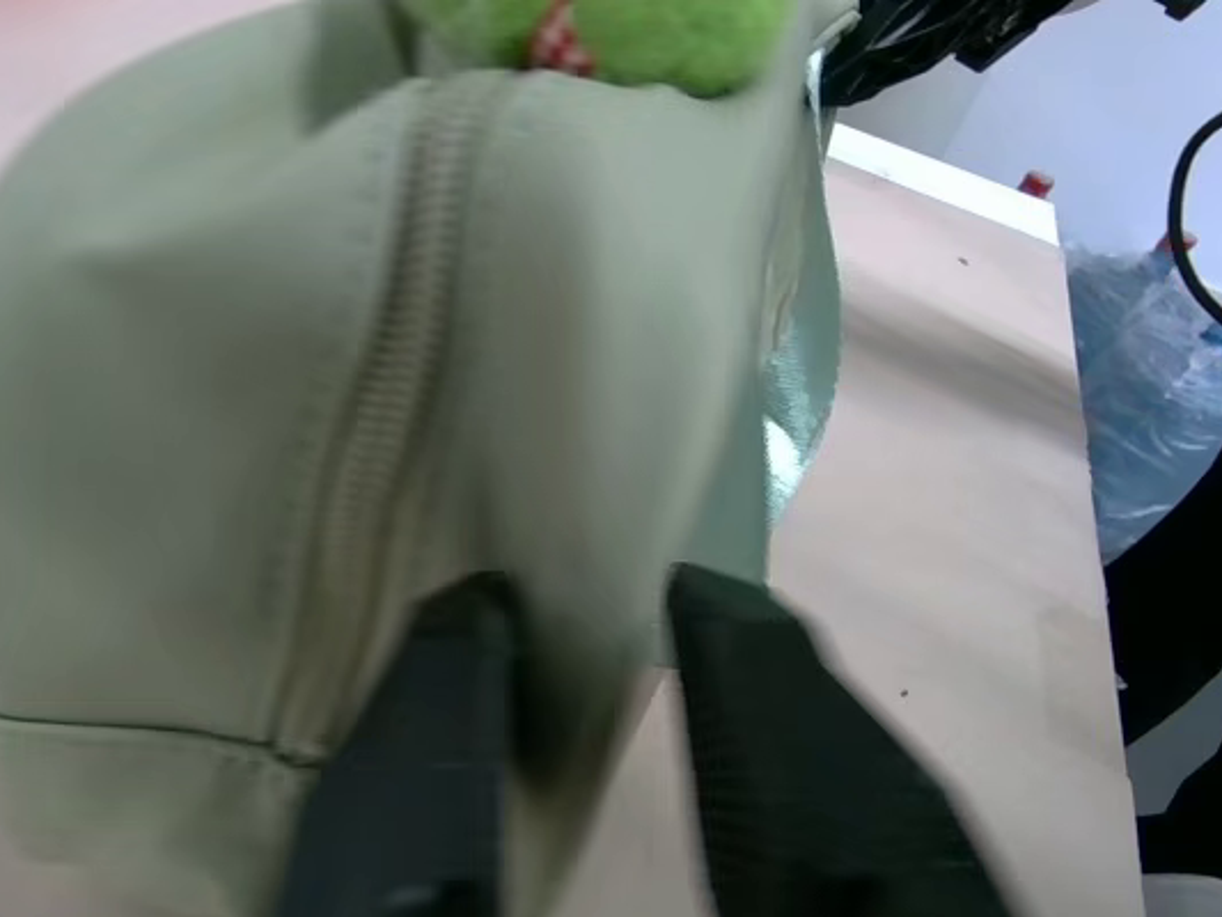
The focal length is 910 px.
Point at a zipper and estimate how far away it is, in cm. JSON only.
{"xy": [349, 551], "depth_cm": 10.0}
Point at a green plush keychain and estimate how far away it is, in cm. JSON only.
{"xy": [705, 46], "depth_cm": 9.8}
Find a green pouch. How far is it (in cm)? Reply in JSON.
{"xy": [329, 333], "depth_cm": 9.1}
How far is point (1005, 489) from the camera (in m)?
0.363
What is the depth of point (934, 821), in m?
0.064
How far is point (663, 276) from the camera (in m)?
0.087
